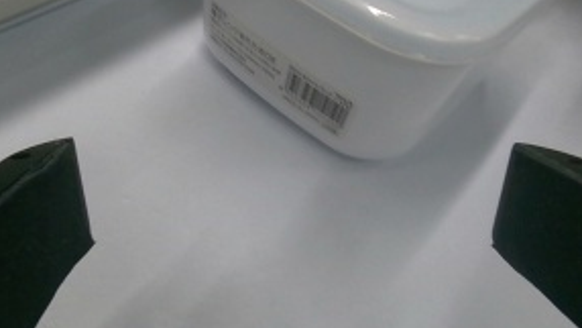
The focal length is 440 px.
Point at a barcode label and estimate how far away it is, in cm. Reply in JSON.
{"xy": [316, 100], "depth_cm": 15.4}
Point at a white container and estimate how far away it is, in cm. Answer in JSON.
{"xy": [357, 11], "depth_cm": 12.0}
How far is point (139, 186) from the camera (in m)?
0.151
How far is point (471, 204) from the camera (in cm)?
16.7
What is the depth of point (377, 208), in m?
0.160
